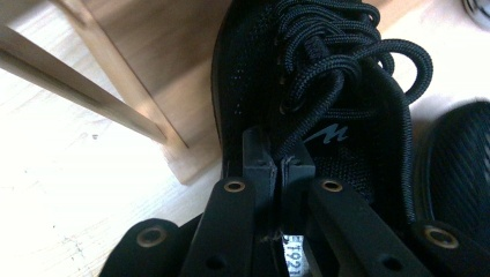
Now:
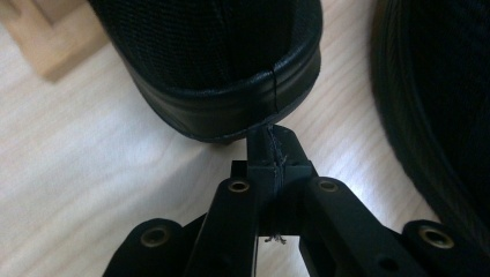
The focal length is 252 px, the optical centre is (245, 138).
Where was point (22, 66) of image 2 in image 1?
[164, 171]
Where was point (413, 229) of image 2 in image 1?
on the gripper
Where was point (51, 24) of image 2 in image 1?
[188, 148]
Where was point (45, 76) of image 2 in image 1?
[184, 183]
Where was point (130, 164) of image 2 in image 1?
hidden
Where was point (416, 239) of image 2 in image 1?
on the gripper
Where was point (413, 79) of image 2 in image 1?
[430, 209]
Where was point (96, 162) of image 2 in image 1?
hidden
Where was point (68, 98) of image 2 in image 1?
[196, 197]
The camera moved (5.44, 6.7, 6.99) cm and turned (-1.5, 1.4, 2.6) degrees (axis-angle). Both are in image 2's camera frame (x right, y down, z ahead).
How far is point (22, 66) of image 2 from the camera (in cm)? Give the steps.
Same point in image 1: (164, 171)
Lens distortion: small
Corrected for the turn = (164, 171) rotated by (1.5, -1.4, -2.6) degrees = (159, 168)
Shift in x = 159 - 22 = 137 px
Pixels from centre = 159 - 245 = -86 px
Depth = (focal length · move right - pixels from centre · move ahead) / shift = (252 · 5.44 - (-86) · 6.99) / 137 = (1370.88 - (-601.14)) / 137 = 1972.02 / 137 = 14.4 cm
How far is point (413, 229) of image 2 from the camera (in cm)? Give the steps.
Same point in image 1: it moves with the camera, so can't triangulate
Estimated depth ≈ 5.9 cm
